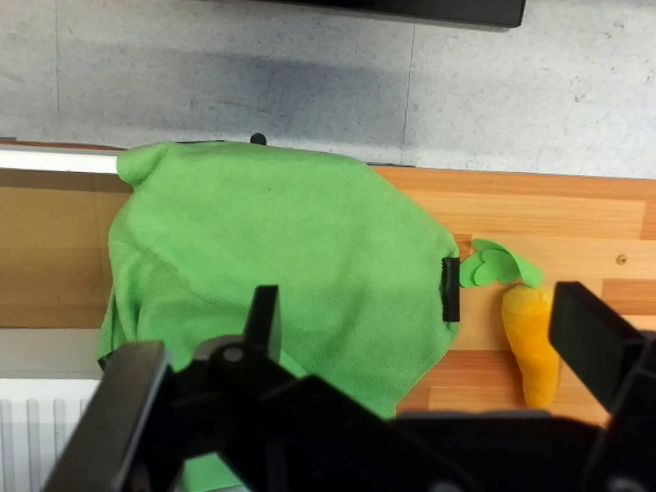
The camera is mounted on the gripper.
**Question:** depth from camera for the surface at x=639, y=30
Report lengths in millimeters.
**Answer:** ~910 mm

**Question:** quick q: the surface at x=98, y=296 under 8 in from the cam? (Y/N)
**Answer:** N

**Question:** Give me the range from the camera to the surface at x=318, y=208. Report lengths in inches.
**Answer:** ~14.3 in

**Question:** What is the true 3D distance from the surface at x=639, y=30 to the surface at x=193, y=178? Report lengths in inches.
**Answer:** ~36.7 in

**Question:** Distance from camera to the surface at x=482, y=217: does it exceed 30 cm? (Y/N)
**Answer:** Y

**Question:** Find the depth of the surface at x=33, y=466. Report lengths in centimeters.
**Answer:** ~38.3 cm

